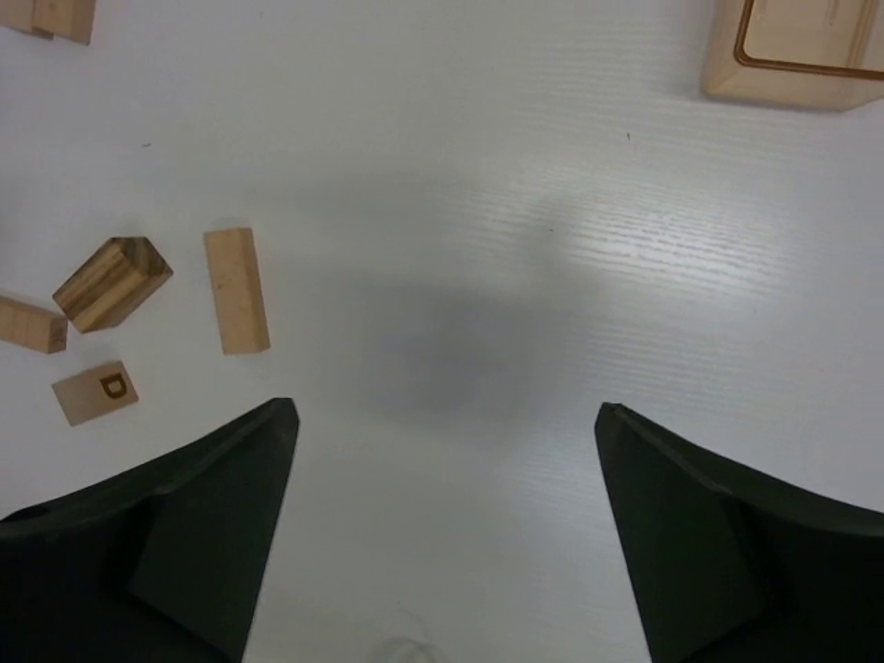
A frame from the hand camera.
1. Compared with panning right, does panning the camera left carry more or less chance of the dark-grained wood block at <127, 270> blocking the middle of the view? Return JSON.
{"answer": "more"}
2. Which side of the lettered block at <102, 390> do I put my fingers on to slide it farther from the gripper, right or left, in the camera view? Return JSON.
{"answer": "right"}
